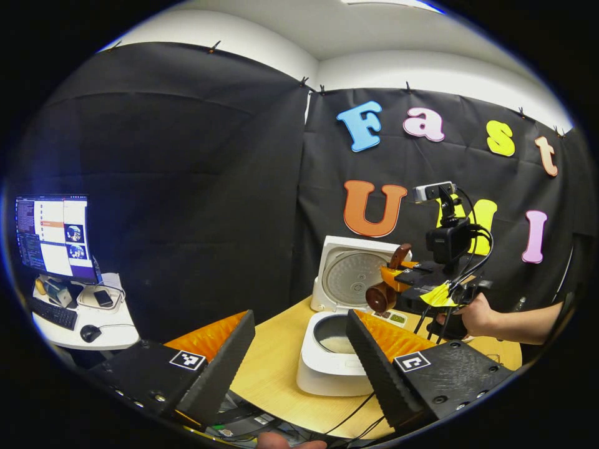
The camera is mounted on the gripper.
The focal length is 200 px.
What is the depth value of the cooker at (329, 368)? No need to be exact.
235 millimetres

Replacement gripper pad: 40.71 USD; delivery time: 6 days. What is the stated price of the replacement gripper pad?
40.71 USD

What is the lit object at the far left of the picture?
It is a computer monitor displaying several windows.

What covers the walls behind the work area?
Black fabric or sheeting

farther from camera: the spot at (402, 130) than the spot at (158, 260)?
yes

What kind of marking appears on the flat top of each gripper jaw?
Each jaw bears a square black-and-white marker resembling a fiducial tag.

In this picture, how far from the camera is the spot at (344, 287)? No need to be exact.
471 millimetres

